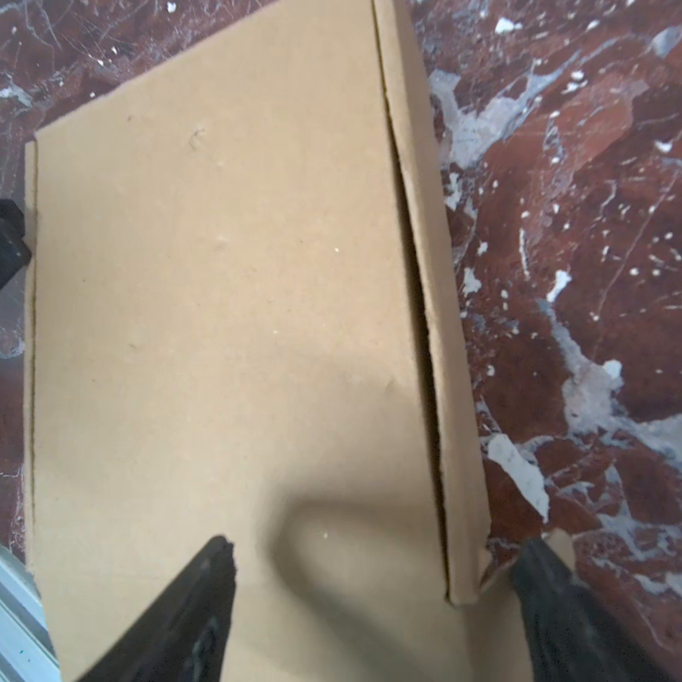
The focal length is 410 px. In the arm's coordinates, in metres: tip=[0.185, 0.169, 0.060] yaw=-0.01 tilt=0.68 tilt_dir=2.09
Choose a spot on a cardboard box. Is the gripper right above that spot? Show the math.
Cardboard box: pixel (249, 394)
Where the gripper would land: (381, 546)
Offset right in the image ~ -0.038 m
Offset up in the image ~ 0.034 m
Image right, in the arm's axes = (cos(yaw), sin(yaw)) = (cos(-0.01), sin(-0.01)) = (1.000, -0.010)
Image up, in the arm's axes = (-sin(yaw), cos(yaw)) = (0.010, 1.000)
Move = offset right * image right + offset up * image up = -0.038 * (1.000, -0.010) + 0.034 * (0.010, 1.000) = (-0.038, 0.034) m
Goal = tip + move = (0.185, 0.169) + (-0.038, 0.034) = (0.147, 0.203) m
Distance to move = sqrt((-0.038)**2 + 0.034**2) = 0.051 m
Lined up (within 0.02 m)? 0.051 >= 0.02, so no
